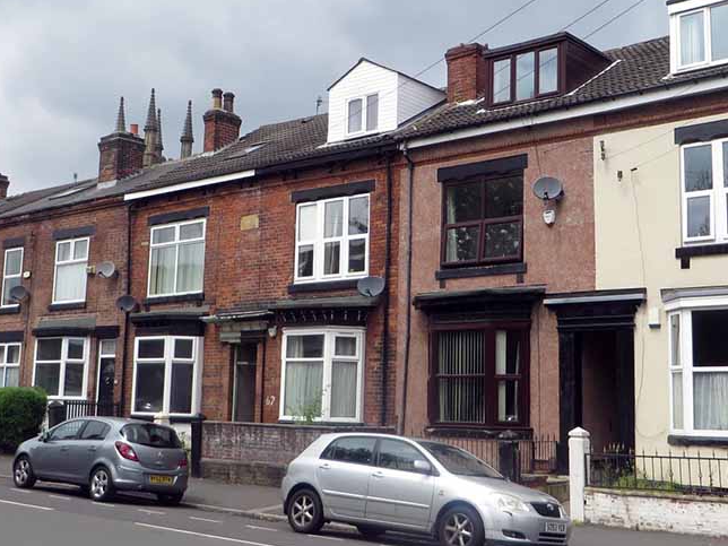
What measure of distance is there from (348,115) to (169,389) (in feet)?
27.0

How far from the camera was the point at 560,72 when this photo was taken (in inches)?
830

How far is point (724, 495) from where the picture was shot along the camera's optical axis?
52.3 feet

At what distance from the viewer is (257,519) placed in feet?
56.8

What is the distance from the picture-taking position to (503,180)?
2083cm

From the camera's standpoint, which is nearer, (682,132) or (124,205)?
(682,132)

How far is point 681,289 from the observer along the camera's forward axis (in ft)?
58.1

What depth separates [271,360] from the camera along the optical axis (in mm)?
23917

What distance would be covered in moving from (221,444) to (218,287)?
4818mm

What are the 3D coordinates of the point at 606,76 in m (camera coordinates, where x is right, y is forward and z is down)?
(5.00, 21.25, -4.06)

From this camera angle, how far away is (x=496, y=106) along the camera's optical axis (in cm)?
2195

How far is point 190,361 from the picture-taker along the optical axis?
1010 inches

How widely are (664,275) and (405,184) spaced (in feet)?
21.0

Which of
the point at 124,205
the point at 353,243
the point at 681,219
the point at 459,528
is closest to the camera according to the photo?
the point at 459,528

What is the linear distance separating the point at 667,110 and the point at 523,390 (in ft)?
19.0

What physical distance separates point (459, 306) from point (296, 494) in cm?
663

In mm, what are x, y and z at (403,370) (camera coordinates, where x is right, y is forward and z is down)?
(810, 21480, 2022)

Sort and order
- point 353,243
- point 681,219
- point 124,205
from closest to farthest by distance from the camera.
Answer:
point 681,219, point 353,243, point 124,205

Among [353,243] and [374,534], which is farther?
[353,243]

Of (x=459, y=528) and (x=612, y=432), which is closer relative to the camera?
(x=459, y=528)

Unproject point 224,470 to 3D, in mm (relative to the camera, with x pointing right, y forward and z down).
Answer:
(-2991, 22092, 4234)

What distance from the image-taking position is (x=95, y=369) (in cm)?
2879

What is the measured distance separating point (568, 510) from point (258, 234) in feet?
36.9
